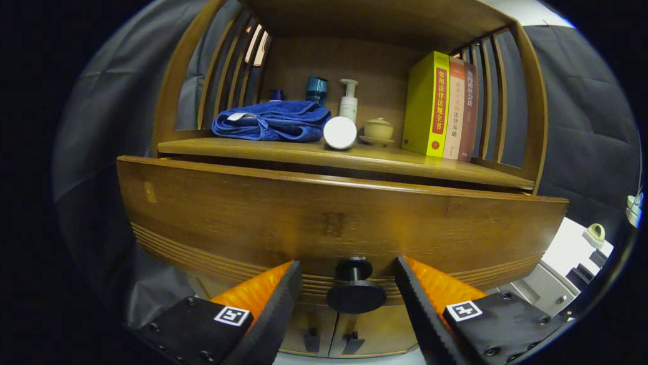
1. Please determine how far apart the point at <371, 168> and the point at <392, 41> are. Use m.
0.595 m
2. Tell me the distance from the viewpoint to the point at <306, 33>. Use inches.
19.2 in
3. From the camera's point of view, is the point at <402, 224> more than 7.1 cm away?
yes
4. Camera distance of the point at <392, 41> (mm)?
474 mm
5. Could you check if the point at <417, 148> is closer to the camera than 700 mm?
yes
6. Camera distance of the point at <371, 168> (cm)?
19.6 cm
